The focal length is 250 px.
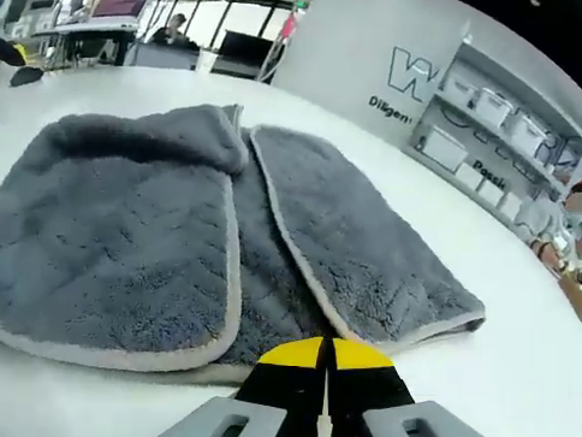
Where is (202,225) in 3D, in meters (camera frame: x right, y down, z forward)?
(-0.052, 0.004, 0.144)

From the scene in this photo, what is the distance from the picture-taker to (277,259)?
0.151 m

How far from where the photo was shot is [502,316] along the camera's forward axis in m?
0.210

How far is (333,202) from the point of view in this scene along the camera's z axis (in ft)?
0.765

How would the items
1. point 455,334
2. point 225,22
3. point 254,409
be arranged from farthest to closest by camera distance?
point 225,22 → point 455,334 → point 254,409

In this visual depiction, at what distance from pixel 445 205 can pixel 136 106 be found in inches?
25.77

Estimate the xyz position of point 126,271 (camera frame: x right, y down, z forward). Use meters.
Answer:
(-0.076, 0.023, 0.097)

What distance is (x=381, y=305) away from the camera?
14.0 cm

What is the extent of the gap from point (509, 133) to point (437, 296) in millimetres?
2152

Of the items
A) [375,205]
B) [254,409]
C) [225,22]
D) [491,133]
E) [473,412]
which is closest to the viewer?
[254,409]

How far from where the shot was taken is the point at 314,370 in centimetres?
7.8

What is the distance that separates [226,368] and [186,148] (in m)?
0.157

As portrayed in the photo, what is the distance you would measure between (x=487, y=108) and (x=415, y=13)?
1.379 meters

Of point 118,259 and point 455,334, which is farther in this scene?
point 455,334

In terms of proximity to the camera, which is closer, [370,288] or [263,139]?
[370,288]

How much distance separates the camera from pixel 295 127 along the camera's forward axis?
51.8 cm

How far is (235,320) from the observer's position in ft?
0.343

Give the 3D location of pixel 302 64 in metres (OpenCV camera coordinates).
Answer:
(0.085, -1.656, 2.383)

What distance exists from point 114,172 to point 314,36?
2.843m

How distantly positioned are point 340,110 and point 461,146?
51.13 inches

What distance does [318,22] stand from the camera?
213.6cm

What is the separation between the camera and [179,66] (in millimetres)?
1815

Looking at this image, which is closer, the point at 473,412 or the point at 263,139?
the point at 473,412
